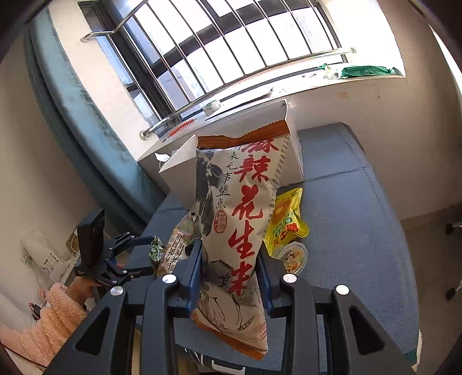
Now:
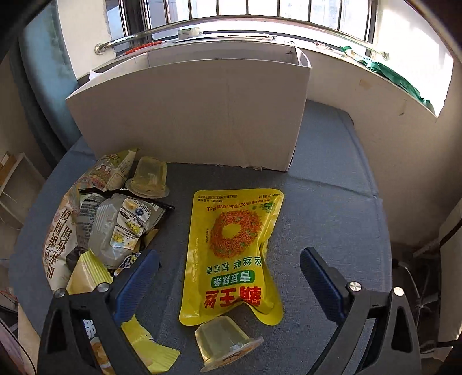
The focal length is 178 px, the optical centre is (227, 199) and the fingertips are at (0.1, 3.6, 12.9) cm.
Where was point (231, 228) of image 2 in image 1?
[279, 209]
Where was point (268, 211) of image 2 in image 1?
[294, 196]
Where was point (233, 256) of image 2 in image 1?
[282, 218]
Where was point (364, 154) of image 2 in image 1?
[357, 146]
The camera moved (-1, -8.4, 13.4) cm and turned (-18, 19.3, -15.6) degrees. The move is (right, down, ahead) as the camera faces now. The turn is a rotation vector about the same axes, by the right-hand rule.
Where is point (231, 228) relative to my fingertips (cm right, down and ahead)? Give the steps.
Match in image 1: (279, 209)
Lens distortion: small
Corrected for the turn = (279, 209) rotated by (18, -19.3, 15.6) degrees = (222, 158)
Shift in y = 158 - 228 = -70 px
Pixels from centre = 158 - 199 = -41 px
Depth = (focal length * move down - pixels from centre * move ahead) / shift = (178 * (-8.4) - (-41) * 13.4) / (-70) = (-1495.2 - (-549.4)) / (-70) = -945.8 / (-70) = 13.5 cm
Right of the camera = (x - centre x) * depth / focal length = (231 - 227) * 13.5 / 178 = 0.3 cm
Down from the camera = (y - centre y) * depth / focal length = (228 - 199) * 13.5 / 178 = 2.2 cm
From the fingertips = (right, down, depth) - fingertips = (0.3, 2.2, 13.5) - (0.1, 3.6, 12.9) = (0.2, -1.4, 0.6) cm
Between the fingers? maybe
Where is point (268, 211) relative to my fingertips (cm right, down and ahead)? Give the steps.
Match in image 1: (294, 196)
Lens distortion: small
Corrected for the turn = (294, 196) rotated by (18, -19.3, 15.6) degrees = (239, 150)
Shift in y = 150 - 211 = -61 px
Pixels from centre = 150 - 199 = -49 px
Depth = (focal length * move down - pixels from centre * move ahead) / shift = (178 * (-8.4) - (-49) * 13.4) / (-61) = (-1495.2 - (-656.6)) / (-61) = -838.6 / (-61) = 13.7 cm
Right of the camera = (x - centre x) * depth / focal length = (268 - 227) * 13.7 / 178 = 3.2 cm
Down from the camera = (y - centre y) * depth / focal length = (211 - 199) * 13.7 / 178 = 0.9 cm
From the fingertips = (right, down, depth) - fingertips = (3.2, 0.9, 13.7) - (0.1, 3.6, 12.9) = (3.1, -2.7, 0.8) cm
Between the fingers? no
